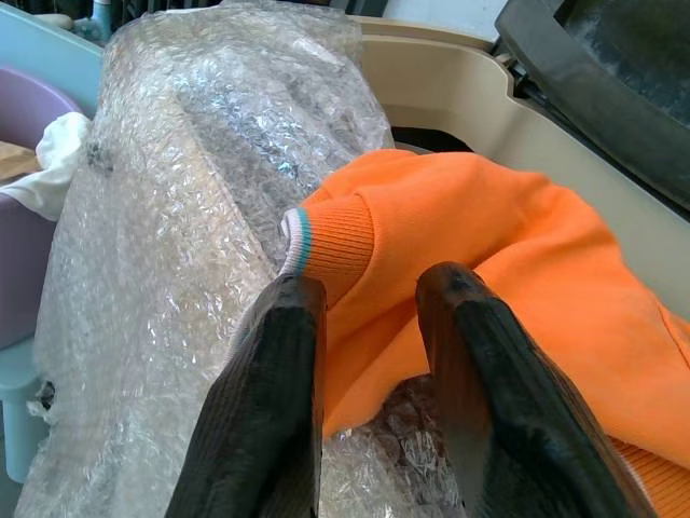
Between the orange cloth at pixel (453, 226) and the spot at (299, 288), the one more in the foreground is the spot at (299, 288).
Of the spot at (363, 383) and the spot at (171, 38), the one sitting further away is the spot at (171, 38).
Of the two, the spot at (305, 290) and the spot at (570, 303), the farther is the spot at (570, 303).
